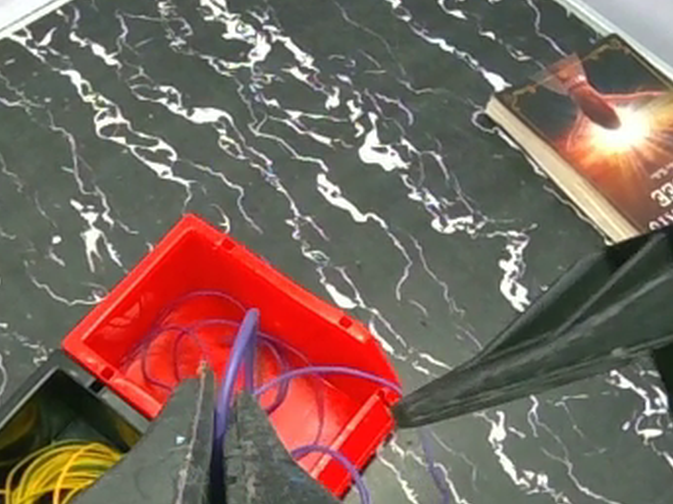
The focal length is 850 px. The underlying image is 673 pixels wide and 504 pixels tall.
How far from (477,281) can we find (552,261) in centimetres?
6.0

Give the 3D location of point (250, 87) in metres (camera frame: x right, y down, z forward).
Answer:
(-0.071, -0.133, 0.694)

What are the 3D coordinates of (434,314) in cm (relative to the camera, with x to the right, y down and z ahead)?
(6.7, 4.5, 60.9)

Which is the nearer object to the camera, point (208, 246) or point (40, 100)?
point (208, 246)

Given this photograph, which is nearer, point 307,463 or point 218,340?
point 307,463

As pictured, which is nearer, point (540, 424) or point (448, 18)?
point (540, 424)

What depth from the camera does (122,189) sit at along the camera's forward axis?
24.89 inches

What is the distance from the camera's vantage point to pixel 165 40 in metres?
0.71

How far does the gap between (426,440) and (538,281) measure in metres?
0.15

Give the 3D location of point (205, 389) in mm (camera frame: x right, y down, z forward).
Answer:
(-21, 22, 132)

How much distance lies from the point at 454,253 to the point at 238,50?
25.1 centimetres

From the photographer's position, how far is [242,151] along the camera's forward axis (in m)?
0.66

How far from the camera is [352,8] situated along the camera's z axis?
2.456ft

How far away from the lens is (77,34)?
2.312ft

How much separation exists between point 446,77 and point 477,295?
0.20m

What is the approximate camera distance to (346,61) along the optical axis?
719 mm

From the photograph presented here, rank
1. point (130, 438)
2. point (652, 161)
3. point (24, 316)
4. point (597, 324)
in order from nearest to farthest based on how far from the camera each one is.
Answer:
point (597, 324) < point (130, 438) < point (24, 316) < point (652, 161)

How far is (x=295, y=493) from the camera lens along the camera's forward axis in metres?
0.09

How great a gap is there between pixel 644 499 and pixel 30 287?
434 mm

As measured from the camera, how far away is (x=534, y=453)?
0.57 metres

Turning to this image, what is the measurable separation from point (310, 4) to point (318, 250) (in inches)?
9.67

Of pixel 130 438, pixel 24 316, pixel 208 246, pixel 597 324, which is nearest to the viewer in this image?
pixel 597 324

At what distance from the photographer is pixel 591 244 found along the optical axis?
2.145 feet
